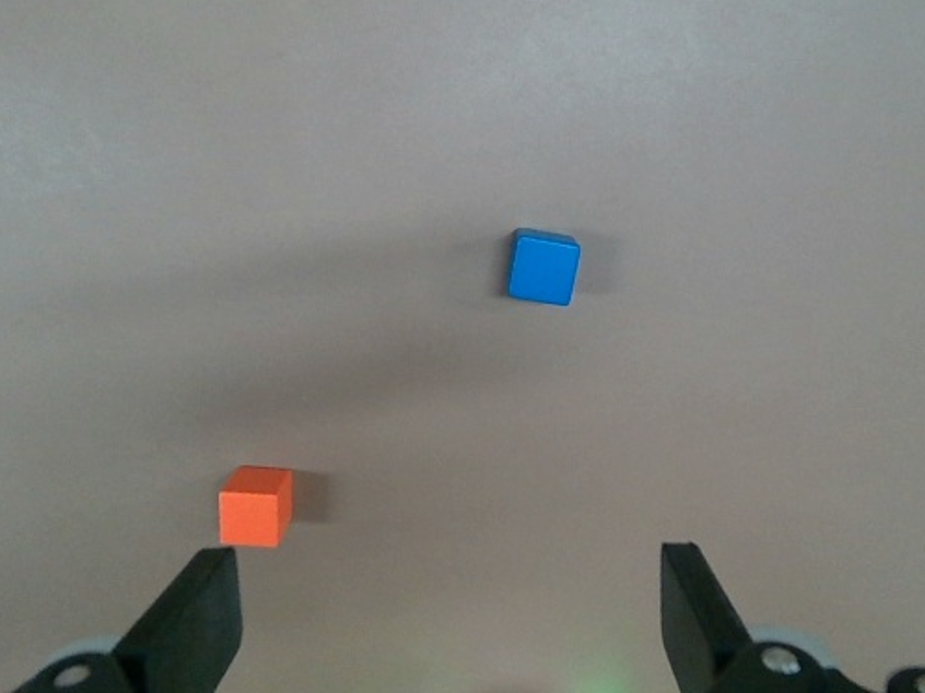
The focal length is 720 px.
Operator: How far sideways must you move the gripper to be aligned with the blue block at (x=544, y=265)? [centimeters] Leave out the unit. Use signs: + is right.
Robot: +5.1
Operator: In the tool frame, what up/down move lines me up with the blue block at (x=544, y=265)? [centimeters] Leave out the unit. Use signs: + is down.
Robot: -3.7
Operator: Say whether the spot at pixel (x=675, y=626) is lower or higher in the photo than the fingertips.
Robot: lower
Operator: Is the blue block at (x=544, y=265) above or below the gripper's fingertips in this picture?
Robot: above
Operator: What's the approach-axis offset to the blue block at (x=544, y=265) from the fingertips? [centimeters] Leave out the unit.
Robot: 40.4
